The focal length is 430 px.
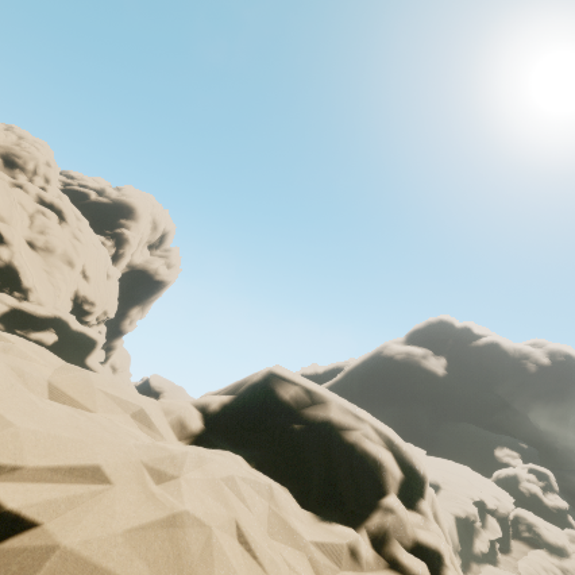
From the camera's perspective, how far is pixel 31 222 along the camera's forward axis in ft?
151

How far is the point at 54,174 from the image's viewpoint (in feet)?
183

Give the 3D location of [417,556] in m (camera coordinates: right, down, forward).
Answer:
(1.93, 3.99, 5.85)

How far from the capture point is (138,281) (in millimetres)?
79589

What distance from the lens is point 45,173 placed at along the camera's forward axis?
54.8 metres

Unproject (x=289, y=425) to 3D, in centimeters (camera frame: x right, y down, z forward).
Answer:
(5, 216, 645)

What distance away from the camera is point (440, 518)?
7.69m

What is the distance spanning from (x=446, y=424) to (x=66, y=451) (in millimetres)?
71719

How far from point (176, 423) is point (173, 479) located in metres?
2.13

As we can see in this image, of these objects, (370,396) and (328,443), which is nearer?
(328,443)

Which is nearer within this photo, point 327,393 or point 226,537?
point 226,537

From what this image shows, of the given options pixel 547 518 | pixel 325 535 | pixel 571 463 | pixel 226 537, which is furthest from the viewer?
pixel 571 463

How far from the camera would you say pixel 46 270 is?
138ft

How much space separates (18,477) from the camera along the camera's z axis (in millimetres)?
2831

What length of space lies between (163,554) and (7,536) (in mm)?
1031

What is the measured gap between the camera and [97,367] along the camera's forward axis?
38.0 meters

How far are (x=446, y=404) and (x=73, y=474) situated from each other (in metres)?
76.3

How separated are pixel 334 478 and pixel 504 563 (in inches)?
1517

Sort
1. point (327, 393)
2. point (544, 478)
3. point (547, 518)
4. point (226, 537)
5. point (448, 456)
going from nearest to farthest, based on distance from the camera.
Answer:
point (226, 537) < point (327, 393) < point (547, 518) < point (544, 478) < point (448, 456)

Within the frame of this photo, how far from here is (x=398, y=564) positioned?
5446 mm

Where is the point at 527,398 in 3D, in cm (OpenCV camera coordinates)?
(4208, 1983, 7085)

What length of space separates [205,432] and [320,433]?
1.73m

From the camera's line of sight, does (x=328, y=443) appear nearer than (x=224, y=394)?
Yes
